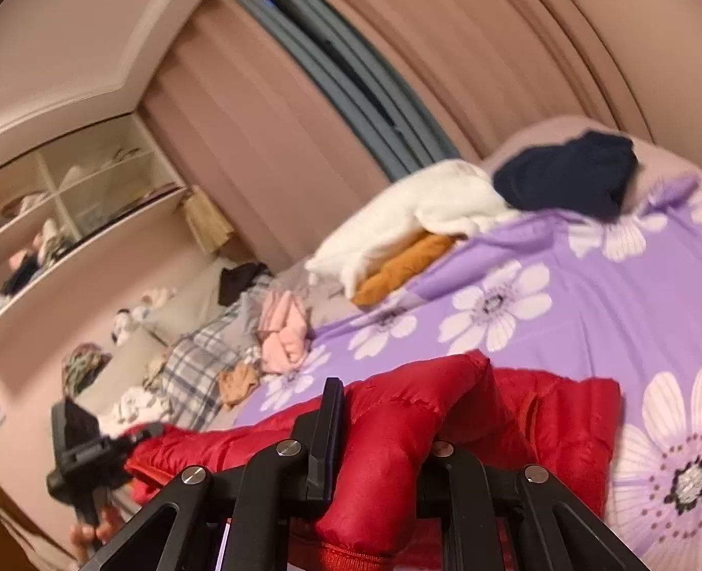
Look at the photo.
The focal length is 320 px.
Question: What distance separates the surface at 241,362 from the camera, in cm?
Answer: ~119.1cm.

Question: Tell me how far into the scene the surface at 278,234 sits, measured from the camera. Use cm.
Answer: ~183.4cm.

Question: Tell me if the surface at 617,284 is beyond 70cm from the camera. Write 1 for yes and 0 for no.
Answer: 0

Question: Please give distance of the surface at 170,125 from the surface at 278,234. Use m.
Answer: ~1.095m.

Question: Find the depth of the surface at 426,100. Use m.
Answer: ~1.159m.

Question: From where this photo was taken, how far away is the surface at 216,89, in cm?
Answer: ~143.6cm.

